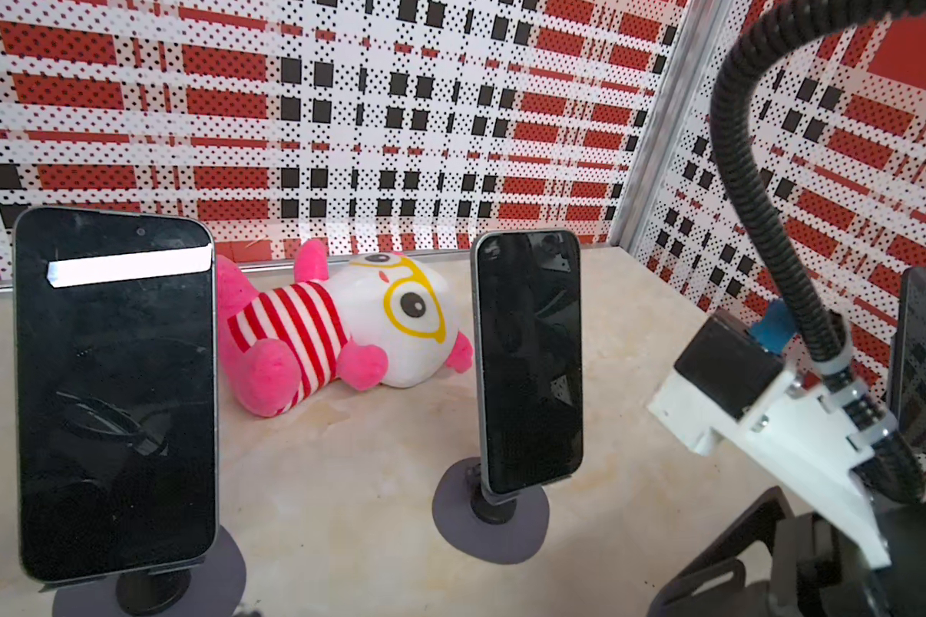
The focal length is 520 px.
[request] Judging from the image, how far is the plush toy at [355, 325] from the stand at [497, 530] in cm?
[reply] 17.5 cm
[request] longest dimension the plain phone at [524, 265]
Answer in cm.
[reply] 14.4 cm
